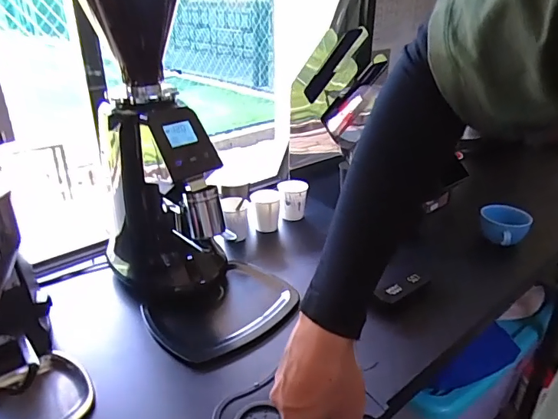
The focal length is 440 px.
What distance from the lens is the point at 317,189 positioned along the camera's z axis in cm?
136.7

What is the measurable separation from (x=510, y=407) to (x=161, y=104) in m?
1.631

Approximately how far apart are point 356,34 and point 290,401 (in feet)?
2.922

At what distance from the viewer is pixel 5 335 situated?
1.940 ft

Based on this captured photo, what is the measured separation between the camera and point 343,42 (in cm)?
104.8

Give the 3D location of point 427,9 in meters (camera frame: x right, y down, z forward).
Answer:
(0.512, -0.691, 1.545)

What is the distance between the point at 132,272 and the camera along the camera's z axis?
0.789m

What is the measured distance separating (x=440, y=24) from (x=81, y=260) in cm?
77.4

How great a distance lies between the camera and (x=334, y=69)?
111.5 centimetres

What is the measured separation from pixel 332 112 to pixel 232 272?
45.6 cm

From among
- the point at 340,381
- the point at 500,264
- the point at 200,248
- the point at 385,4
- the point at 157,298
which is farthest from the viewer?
the point at 385,4

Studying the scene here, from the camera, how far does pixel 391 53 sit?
1.466 m

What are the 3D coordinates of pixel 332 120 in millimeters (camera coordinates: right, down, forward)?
(125, -211, 1048)

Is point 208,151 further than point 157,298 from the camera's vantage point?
No

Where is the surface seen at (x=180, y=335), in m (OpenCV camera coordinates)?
(-0.174, 0.222, 0.770)

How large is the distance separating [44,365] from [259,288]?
0.376m

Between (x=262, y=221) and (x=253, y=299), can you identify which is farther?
(x=262, y=221)

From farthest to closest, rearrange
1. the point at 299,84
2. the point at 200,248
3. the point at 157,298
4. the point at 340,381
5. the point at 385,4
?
the point at 385,4, the point at 299,84, the point at 157,298, the point at 200,248, the point at 340,381

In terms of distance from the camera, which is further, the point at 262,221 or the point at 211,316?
the point at 262,221

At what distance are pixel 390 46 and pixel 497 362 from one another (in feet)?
3.377

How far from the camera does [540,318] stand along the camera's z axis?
56.80 inches

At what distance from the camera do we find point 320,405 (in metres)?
0.387

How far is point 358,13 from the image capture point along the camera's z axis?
1.289 metres
